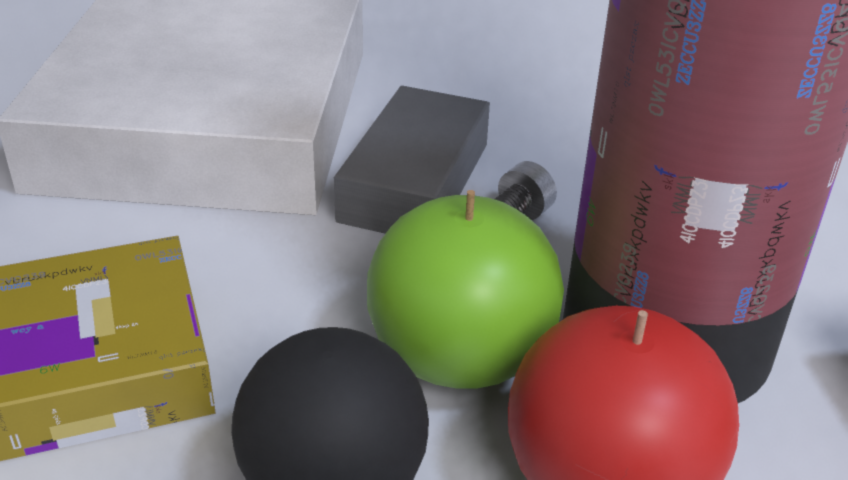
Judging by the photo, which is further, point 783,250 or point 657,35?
point 783,250

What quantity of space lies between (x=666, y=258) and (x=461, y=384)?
0.251 feet

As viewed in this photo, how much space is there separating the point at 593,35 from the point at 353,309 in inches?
10.32

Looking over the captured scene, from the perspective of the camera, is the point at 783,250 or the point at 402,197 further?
the point at 402,197

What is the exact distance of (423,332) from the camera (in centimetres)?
31.0

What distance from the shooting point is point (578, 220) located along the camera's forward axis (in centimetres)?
33.7

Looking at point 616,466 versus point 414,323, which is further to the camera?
point 414,323

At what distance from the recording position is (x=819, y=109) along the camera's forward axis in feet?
0.88

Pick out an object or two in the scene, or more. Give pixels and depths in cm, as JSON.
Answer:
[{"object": "ball", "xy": [330, 411], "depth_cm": 26.4}, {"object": "bolt", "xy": [527, 189], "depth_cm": 41.0}]

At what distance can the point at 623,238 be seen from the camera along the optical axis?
0.31m

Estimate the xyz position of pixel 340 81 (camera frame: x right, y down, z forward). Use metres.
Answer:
(-0.038, -0.072, 0.459)

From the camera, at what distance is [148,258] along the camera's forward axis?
35.6cm

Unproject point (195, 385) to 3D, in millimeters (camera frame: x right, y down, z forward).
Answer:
(-73, 46, 320)

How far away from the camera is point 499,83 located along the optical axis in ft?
1.69

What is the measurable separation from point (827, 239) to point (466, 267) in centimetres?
18.9

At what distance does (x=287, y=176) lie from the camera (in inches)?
16.06

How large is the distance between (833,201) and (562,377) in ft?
0.73

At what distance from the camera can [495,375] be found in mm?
320
